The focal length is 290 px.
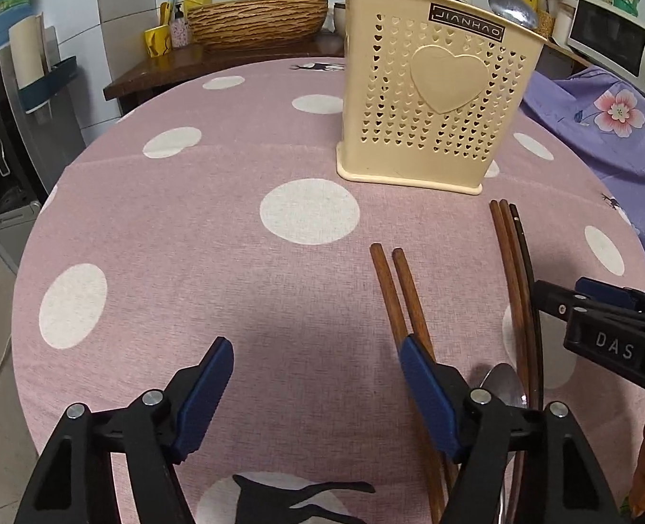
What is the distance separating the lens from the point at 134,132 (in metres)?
0.29

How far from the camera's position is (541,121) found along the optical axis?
0.50 metres

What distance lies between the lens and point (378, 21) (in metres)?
0.13

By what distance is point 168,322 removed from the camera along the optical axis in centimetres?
14.7

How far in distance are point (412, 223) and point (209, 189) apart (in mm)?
159

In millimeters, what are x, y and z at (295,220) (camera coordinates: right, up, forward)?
(-19, 28, 198)

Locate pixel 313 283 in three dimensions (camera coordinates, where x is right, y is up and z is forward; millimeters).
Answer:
(-5, -12, 168)

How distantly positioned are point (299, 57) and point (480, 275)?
60.3 centimetres

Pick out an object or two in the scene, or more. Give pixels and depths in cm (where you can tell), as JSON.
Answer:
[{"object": "pink dotted tablecloth", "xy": [223, 275], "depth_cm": 16.8}, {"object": "cream perforated utensil holder", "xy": [433, 99], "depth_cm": 16.6}, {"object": "microwave", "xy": [619, 37]}, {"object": "metal spoon", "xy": [504, 390], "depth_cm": 10.9}, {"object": "wooden basin", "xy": [257, 20], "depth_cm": 47.6}, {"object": "spoon bowl", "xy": [512, 10]}]

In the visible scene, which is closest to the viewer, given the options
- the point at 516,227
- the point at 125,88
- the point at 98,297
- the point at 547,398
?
the point at 547,398

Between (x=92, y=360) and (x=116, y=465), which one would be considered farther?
(x=92, y=360)

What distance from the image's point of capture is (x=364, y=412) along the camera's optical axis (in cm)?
12.4

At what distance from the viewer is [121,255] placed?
173 millimetres

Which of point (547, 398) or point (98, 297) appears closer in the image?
point (547, 398)

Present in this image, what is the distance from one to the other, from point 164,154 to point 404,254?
247 millimetres

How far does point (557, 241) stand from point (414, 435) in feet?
0.72

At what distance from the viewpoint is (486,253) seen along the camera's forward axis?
19.0cm

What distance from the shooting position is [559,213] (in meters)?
0.23
